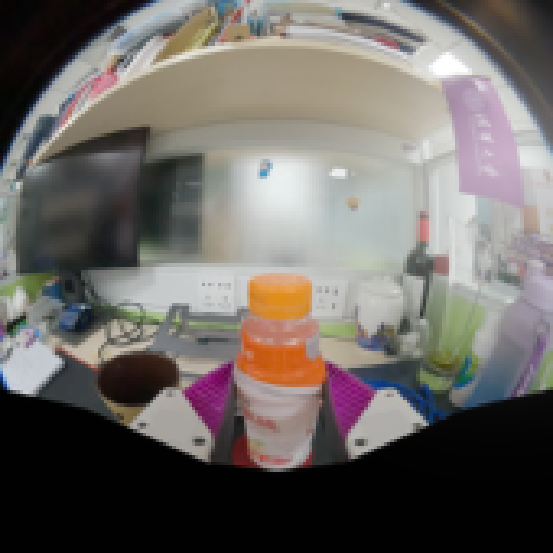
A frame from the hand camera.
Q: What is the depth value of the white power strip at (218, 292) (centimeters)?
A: ~43.7 centimetres.
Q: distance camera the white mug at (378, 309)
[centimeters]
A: ~34.0 centimetres.
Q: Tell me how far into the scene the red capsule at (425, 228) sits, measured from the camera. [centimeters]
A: ~36.3 centimetres.
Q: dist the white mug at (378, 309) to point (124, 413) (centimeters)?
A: ~37.9 centimetres.
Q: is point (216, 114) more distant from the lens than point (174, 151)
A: No.
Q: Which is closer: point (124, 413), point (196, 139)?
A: Point (124, 413).
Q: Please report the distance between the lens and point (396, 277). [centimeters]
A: ~42.4 centimetres.
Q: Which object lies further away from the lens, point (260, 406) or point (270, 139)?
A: Point (270, 139).
